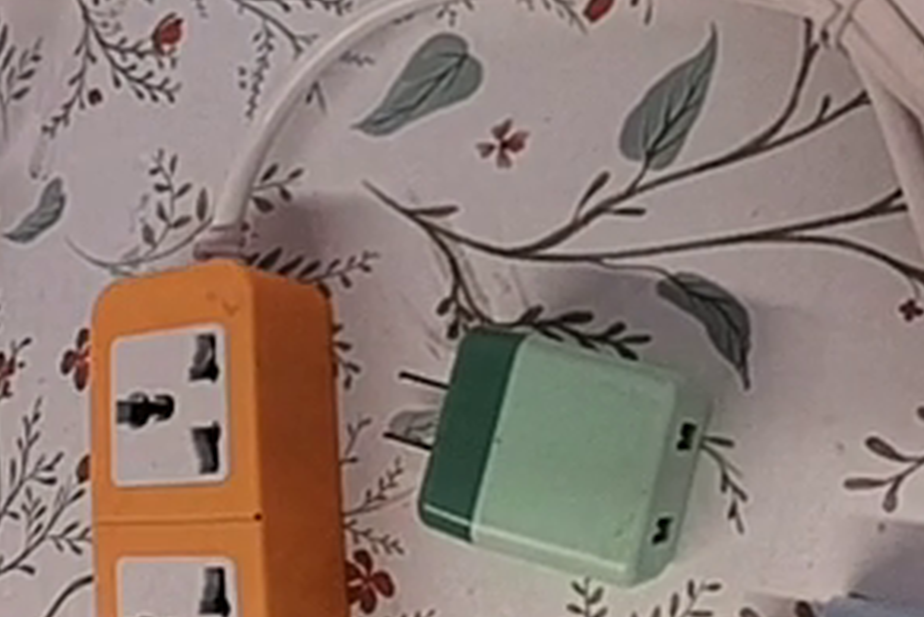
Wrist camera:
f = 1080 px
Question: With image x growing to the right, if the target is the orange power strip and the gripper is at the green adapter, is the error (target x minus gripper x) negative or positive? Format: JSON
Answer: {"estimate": "negative"}

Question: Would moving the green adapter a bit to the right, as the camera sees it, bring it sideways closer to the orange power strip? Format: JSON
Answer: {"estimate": "no"}

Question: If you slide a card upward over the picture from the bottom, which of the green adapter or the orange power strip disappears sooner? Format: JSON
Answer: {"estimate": "the orange power strip"}

